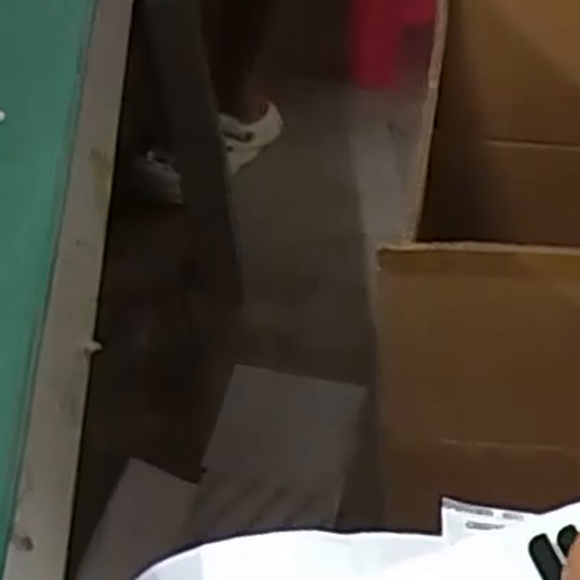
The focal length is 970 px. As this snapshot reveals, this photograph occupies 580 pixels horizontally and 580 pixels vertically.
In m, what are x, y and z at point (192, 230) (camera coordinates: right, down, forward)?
(-0.127, -0.077, 1.313)

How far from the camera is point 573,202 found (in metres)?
0.920

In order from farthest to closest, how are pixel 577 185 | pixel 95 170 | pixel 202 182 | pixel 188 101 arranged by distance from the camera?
pixel 202 182 → pixel 188 101 → pixel 577 185 → pixel 95 170

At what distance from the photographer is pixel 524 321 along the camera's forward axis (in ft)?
1.906

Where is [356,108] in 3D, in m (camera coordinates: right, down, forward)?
(0.118, -0.312, 1.693)

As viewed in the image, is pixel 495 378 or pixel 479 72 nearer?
pixel 495 378

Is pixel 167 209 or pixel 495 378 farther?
pixel 167 209

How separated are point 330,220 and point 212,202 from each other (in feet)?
0.667

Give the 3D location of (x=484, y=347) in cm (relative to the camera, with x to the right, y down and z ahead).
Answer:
(12.3, 3.6, 60.2)

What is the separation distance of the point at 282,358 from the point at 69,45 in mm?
823

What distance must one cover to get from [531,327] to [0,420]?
1.236 ft

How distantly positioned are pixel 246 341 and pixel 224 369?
0.182ft

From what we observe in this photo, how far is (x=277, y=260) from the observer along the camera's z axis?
132.2cm

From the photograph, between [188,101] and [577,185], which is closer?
[577,185]

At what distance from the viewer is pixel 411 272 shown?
22.47 inches

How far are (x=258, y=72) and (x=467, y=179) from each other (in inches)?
40.69

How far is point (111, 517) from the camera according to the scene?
1.076m

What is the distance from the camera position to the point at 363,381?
1214mm

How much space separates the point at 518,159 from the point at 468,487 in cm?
36.5

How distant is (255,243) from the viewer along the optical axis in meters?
1.326

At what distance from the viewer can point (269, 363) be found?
4.028ft

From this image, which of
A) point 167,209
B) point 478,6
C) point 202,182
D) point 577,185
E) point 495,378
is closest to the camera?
point 495,378

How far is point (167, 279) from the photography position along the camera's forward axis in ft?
4.156
